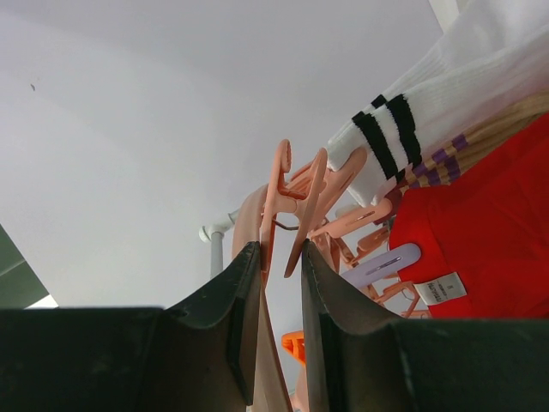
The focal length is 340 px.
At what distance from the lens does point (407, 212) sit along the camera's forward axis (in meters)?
0.281

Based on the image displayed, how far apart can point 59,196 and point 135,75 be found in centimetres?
28.8

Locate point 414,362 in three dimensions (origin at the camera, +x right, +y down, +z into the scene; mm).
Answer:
(12, 14, 30)

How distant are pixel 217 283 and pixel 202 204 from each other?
23.42 inches

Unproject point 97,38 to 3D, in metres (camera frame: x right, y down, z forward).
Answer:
(-0.327, -0.303, 0.596)

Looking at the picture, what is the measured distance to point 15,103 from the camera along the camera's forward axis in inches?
24.43

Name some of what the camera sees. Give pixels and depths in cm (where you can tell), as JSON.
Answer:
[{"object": "red sock", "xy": [489, 215], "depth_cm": 26.2}, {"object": "peach clip", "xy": [296, 202]}]

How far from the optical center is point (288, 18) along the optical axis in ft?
1.959

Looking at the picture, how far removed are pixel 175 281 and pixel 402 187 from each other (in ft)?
1.863

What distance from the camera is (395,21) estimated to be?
585 millimetres

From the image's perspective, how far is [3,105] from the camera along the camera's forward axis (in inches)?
24.47

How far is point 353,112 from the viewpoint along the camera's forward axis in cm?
62.6

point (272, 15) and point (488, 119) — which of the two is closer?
point (488, 119)

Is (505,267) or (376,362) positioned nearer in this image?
(376,362)

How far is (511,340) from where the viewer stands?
0.031 metres

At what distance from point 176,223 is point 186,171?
11.1 cm

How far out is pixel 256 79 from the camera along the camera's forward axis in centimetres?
62.0

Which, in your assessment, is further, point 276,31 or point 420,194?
point 276,31
